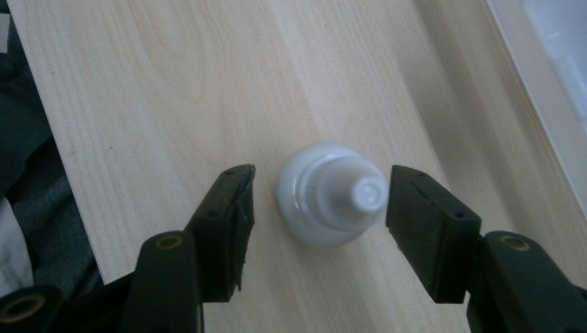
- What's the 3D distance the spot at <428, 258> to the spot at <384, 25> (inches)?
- Straight line: 4.4 in.
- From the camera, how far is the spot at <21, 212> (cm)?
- Maybe 18.6 cm.
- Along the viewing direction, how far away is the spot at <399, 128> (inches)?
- Close to 5.5 in.
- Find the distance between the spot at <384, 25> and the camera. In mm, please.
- Roughly 143 mm from the viewpoint.
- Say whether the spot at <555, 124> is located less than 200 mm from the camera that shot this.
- Yes
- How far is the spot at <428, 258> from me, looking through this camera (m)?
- Depth: 0.076 m.
